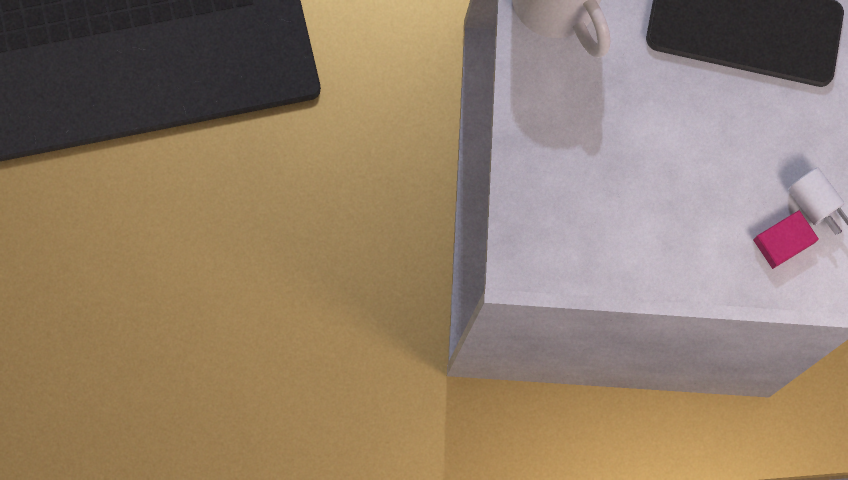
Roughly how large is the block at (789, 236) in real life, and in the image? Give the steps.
Real size ≈ 4.3 cm
Opposite edges: (762, 253), (808, 225)
Apparent size = √((808 - 762)² + (253 - 225)²) = 54 px
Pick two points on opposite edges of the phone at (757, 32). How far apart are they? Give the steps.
Real size ≈ 15.1 cm
Opposite edges: (650, 15), (838, 45)
Apparent size = √((838 - 650)² + (45 - 15)²) = 190 px
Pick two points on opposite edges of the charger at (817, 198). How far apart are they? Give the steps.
Real size ≈ 5.4 cm
Opposite edges: (801, 177), (841, 230)
Apparent size = √((841 - 801)² + (230 - 177)²) = 66 px
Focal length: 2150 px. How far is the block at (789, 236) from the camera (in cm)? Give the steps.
Distance from the camera = focal length · real size / apparent size = 2150 · 4.3 / 54 = 171.2 cm
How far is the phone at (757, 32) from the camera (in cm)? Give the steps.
Distance from the camera = focal length · real size / apparent size = 2150 · 15.1 / 190 = 170.9 cm
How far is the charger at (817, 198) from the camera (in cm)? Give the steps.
Distance from the camera = focal length · real size / apparent size = 2150 · 5.4 / 66 = 175.9 cm
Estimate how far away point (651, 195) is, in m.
1.672
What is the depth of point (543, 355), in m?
1.819
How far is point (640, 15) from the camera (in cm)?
170.9
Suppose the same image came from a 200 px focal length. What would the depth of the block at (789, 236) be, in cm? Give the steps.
Distance from the camera = focal length · real size / apparent size = 200 · 4.3 / 54 = 15.9 cm
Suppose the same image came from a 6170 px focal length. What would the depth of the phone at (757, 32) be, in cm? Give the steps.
Distance from the camera = focal length · real size / apparent size = 6170 · 15.1 / 190 = 490.4 cm
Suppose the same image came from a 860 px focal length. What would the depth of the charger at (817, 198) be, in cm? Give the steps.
Distance from the camera = focal length · real size / apparent size = 860 · 5.4 / 66 = 70.4 cm
